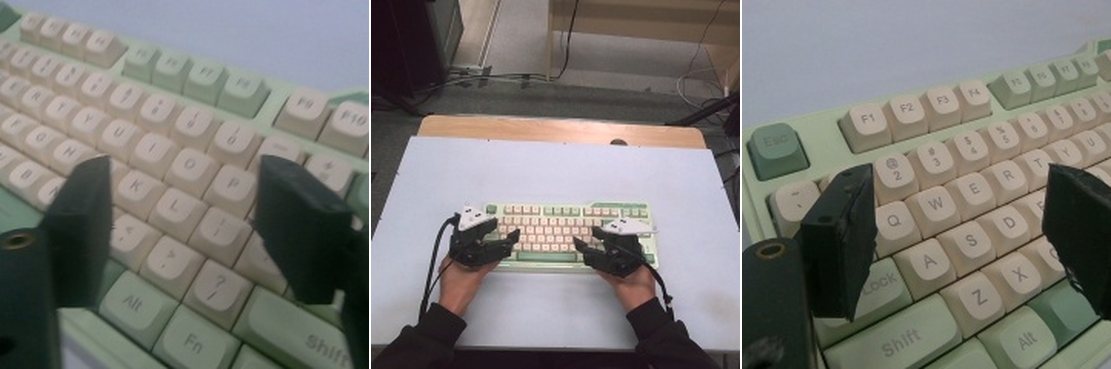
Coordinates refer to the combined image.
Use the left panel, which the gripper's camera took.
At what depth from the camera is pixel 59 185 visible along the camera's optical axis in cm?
13.8

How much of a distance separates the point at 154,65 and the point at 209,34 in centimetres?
9.4

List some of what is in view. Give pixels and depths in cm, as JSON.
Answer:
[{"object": "keyboard", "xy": [166, 122], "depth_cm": 14.8}]

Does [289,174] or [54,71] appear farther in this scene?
[54,71]

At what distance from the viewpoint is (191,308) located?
110 millimetres

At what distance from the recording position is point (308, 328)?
10.1cm

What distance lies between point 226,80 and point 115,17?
6.31 inches

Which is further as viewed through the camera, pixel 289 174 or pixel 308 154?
pixel 308 154

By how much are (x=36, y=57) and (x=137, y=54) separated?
61 millimetres

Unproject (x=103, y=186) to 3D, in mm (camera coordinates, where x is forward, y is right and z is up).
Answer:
(89, -22, -1)

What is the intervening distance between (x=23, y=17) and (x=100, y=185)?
0.176 metres

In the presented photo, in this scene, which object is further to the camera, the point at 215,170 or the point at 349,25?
the point at 349,25

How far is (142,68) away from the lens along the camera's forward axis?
168 millimetres

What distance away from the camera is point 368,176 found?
0.400 feet

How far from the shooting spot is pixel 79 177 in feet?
0.291

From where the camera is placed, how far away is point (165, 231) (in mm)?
126

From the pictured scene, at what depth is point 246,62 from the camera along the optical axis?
0.726ft

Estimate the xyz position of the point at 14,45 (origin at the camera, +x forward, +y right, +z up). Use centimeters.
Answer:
(19.1, -10.1, 8.3)
